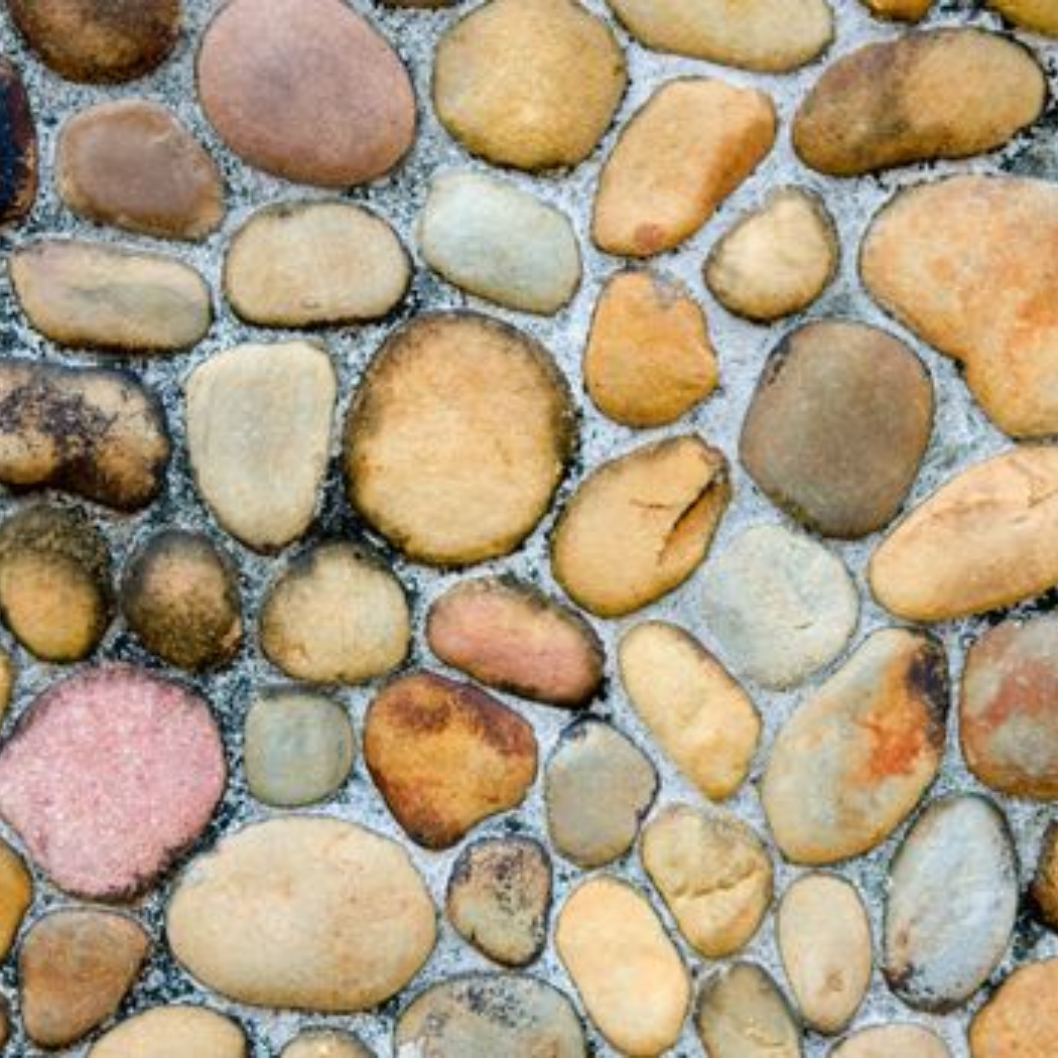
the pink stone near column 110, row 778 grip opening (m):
0.093
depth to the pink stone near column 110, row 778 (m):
1.089
